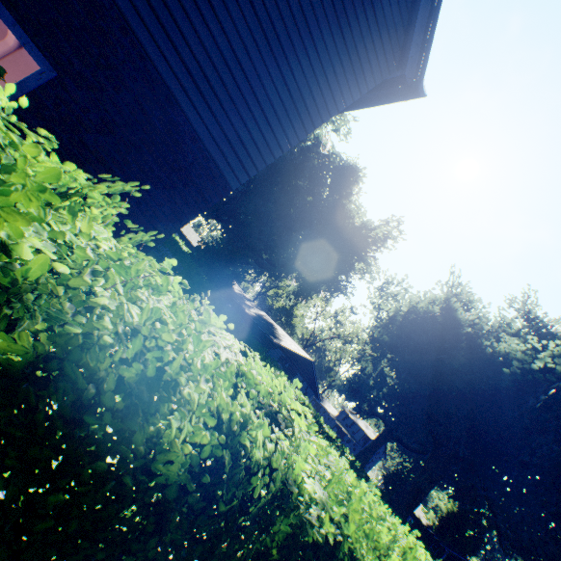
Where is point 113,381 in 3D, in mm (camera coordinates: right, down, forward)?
(-629, 380, 1150)

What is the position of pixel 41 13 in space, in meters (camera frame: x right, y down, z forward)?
(-2.41, -2.69, 3.13)

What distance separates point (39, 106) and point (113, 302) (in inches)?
140

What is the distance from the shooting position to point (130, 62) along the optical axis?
3575 millimetres

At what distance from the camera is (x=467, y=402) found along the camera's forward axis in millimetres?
25163

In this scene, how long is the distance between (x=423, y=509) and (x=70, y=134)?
7563 cm

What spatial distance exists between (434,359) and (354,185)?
74.0 feet

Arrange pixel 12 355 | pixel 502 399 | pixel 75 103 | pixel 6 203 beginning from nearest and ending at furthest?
pixel 6 203
pixel 12 355
pixel 75 103
pixel 502 399

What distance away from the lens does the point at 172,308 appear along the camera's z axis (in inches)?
51.3

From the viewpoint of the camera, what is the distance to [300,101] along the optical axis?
4641 millimetres

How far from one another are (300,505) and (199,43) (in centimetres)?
498

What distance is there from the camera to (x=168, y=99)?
386 centimetres

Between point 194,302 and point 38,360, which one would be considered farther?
point 194,302

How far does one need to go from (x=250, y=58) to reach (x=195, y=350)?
4209mm

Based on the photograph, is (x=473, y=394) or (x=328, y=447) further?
(x=473, y=394)

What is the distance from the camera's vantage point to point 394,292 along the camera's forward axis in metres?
29.2

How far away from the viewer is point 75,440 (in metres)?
1.58

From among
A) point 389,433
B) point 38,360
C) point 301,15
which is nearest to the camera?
point 38,360

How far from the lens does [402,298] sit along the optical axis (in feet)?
96.1

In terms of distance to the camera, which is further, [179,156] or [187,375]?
[179,156]

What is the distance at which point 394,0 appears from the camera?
15.8 feet

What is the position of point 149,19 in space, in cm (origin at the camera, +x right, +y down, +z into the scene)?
(-148, -296, 353)

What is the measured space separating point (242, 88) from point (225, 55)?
408 millimetres
